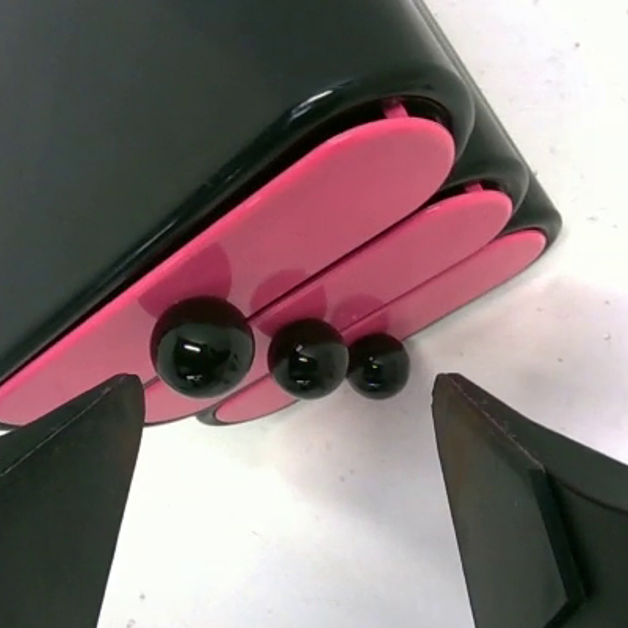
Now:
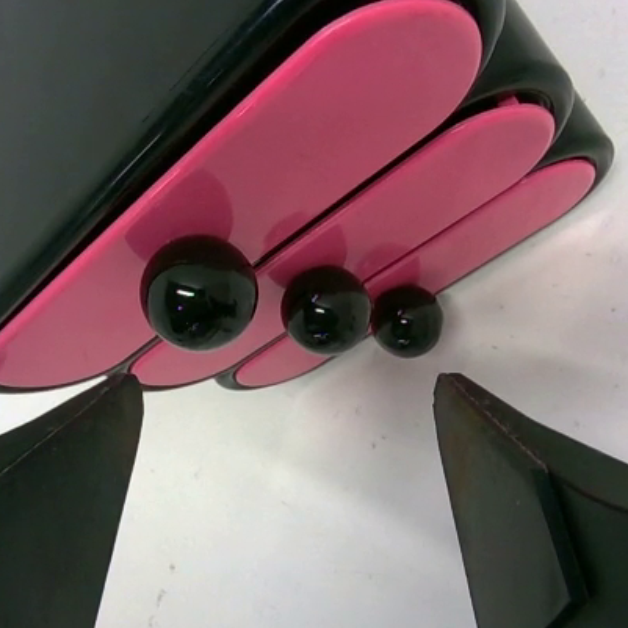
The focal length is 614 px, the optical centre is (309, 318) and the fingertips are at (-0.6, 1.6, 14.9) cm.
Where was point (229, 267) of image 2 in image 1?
[230, 324]
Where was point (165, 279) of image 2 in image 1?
[174, 336]
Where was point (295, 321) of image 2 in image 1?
[280, 368]
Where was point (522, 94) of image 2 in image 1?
[485, 182]
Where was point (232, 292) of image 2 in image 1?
[233, 346]
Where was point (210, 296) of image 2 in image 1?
[211, 348]
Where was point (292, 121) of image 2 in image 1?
[294, 208]
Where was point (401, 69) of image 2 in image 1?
[388, 169]
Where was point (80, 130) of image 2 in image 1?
[103, 206]
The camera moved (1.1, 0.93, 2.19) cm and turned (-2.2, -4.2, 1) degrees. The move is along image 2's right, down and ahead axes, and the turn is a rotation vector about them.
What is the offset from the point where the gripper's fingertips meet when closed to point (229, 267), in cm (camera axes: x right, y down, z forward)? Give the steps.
Same point in image 1: (230, 324)
Lens distortion: small
Corrected for the turn = (230, 324) rotated by (2.2, 4.2, -1) degrees = (275, 301)
Disparity in x = 275 - 229 = 46 px
Pixels from centre = 275 - 309 = -34 px
Depth = (focal length · move right - pixels from centre · move ahead) / disparity = (614 · 1.1 - (-34) · 2.19) / 46 = (675.4 - (-74.46)) / 46 = 749.86 / 46 = 16.3 cm
Right of the camera = (x - centre x) · depth / focal length = (229 - 309) · 16.3 / 614 = -2.1 cm
Down from the camera = (y - centre y) · depth / focal length = (267 - 318) · 16.3 / 614 = -1.4 cm
From the fingertips = (right, down, depth) - fingertips = (-2.1, -1.4, 16.3) - (-0.6, 1.6, 14.9) = (-1.5, -3.0, 1.4) cm
Would closing now pinch that exact spot? no
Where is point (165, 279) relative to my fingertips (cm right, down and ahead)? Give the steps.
Same point in image 1: (174, 336)
Lens distortion: small
Corrected for the turn = (174, 336) rotated by (2.2, 4.2, -1) degrees = (221, 314)
Disparity in x = 221 - 165 = 56 px
Pixels from centre = 221 - 309 = -88 px
Depth = (focal length · move right - pixels from centre · move ahead) / disparity = (614 · 1.1 - (-88) · 2.19) / 56 = (675.4 - (-192.72)) / 56 = 868.12 / 56 = 15.5 cm
Right of the camera = (x - centre x) · depth / focal length = (165 - 309) · 15.5 / 614 = -3.6 cm
Down from the camera = (y - centre y) · depth / focal length = (279 - 318) · 15.5 / 614 = -1.0 cm
From the fingertips = (right, down, depth) - fingertips = (-3.6, -1.0, 15.5) - (-0.6, 1.6, 14.9) = (-3.0, -2.6, 0.6) cm
Would closing now pinch that exact spot? no
